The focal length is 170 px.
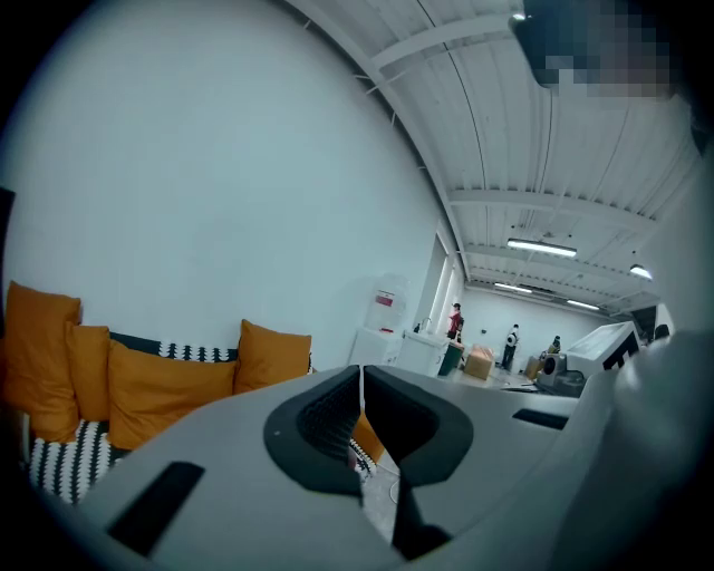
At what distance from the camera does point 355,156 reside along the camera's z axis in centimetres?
100.1

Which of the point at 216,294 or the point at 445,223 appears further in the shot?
the point at 445,223

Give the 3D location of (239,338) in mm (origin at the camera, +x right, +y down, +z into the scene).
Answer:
(-570, 264, 694)

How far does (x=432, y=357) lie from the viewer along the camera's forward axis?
178.5cm

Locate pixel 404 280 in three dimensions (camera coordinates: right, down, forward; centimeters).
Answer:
(35.3, -2.7, 123.7)

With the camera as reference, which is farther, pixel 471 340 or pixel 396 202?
pixel 471 340

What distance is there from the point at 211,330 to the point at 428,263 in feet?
7.85

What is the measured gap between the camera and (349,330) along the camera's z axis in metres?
1.26

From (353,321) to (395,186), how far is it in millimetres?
1245

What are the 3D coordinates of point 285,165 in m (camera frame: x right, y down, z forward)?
(-0.362, -0.594, 0.701)

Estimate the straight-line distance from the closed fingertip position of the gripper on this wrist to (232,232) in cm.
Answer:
78.6

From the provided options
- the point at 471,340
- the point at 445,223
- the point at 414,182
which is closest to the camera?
the point at 414,182

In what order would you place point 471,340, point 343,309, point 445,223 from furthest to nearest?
point 471,340 > point 445,223 > point 343,309

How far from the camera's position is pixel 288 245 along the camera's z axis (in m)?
0.81

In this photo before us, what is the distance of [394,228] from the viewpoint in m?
1.48

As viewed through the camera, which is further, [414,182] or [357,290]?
[414,182]

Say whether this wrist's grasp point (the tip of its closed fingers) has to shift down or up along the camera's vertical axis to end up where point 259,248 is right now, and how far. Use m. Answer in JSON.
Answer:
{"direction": "up", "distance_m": 0.221}

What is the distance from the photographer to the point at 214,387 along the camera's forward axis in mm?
480

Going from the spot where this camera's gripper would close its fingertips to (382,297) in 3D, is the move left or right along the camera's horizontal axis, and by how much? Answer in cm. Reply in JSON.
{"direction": "right", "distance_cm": 17.9}

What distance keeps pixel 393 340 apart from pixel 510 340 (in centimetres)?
520.2

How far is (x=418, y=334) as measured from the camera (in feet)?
6.75

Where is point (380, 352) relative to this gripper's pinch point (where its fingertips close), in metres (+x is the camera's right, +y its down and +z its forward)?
(0.159, 0.440, 1.032)

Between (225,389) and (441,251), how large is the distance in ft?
11.36

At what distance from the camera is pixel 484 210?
2.06 m

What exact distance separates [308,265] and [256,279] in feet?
0.96

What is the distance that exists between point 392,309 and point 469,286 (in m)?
4.75

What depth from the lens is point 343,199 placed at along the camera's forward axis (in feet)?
3.30
